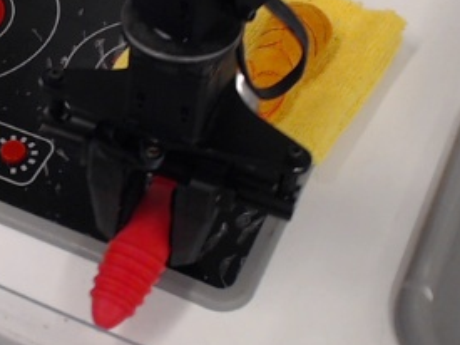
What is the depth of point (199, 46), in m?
0.321
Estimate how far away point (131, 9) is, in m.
0.336
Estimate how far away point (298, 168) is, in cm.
34.8
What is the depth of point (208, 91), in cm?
33.8
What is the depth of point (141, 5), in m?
0.327
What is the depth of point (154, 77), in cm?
34.1
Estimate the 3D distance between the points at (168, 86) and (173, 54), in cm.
2.2
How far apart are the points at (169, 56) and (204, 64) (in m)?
0.012
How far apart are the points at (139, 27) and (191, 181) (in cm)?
7.5
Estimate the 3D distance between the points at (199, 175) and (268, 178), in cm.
2.5
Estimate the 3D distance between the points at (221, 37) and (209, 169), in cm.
6.3
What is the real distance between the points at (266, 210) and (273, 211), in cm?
0.3
